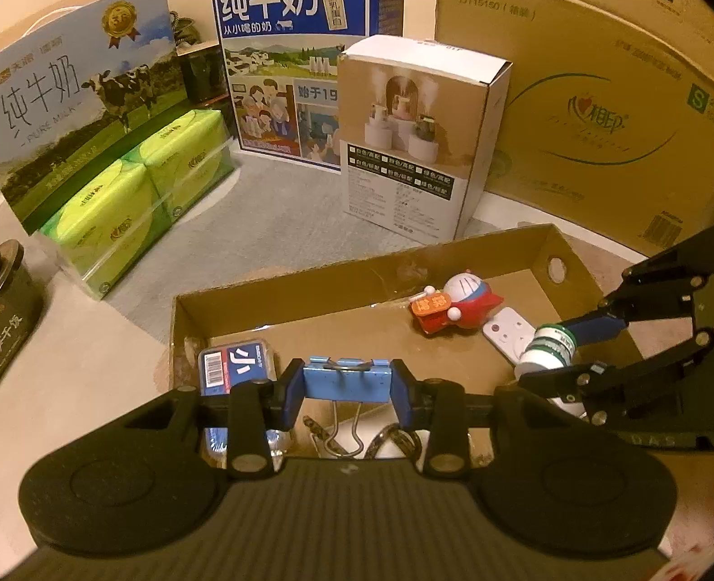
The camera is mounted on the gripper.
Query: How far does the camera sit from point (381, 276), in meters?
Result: 0.269
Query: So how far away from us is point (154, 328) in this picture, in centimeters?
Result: 27.9
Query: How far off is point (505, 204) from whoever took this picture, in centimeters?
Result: 39.5
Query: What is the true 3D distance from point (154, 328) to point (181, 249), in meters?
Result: 0.104
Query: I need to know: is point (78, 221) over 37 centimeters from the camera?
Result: No.
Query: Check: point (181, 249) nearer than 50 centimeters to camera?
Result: Yes.
